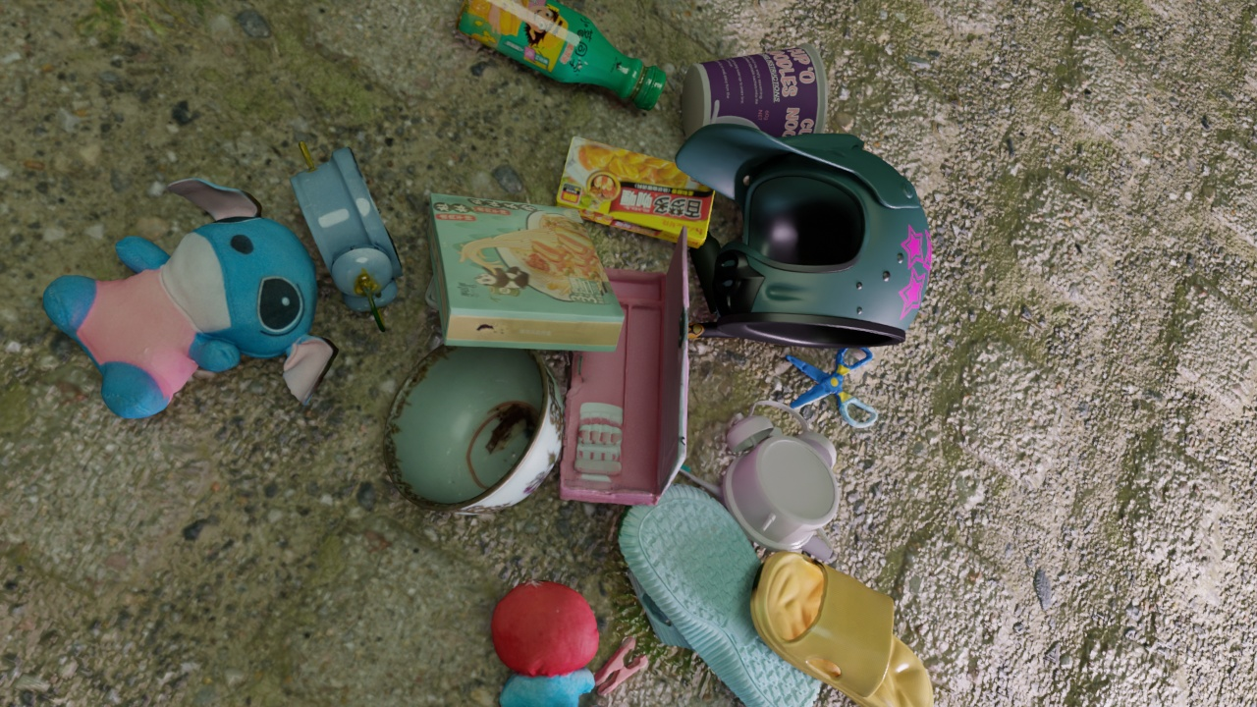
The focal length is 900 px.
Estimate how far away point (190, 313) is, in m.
0.665
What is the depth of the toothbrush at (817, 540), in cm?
89.4
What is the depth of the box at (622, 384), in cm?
78.8
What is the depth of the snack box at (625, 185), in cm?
89.8
